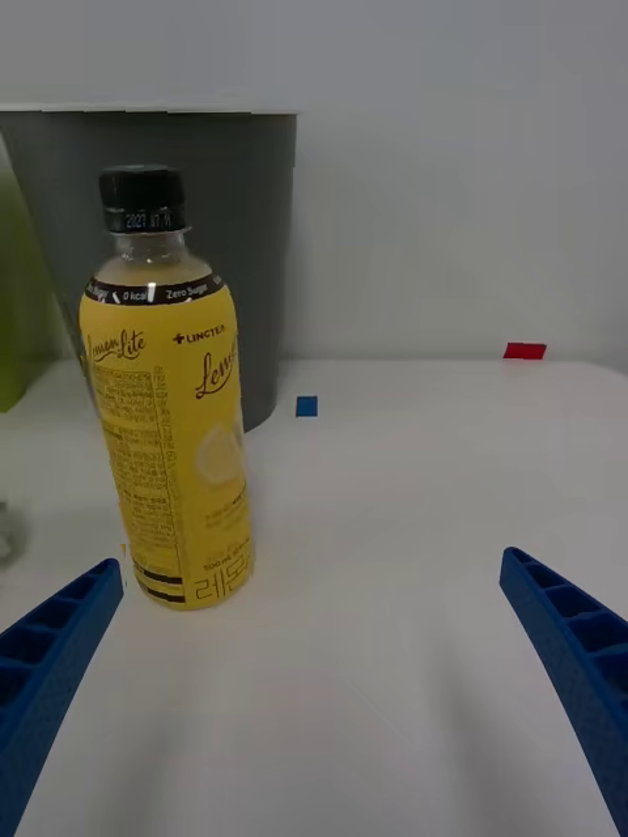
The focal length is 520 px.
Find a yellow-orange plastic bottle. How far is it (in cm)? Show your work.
Position in the image: (169, 406)
Endpoints: (94, 392), (239, 381)
Size in the image = sqrt((239 - 94)**2 + (392 - 381)**2) = 145 px
True size ~ 6.0 cm
Distance from the camera = focal length * true size / size in the image = 520 * 6.0 / 145 = 21.5 cm
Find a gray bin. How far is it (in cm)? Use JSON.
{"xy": [236, 196], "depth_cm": 31.4}
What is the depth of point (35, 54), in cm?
38.5
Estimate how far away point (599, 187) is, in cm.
46.6
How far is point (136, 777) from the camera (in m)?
0.199
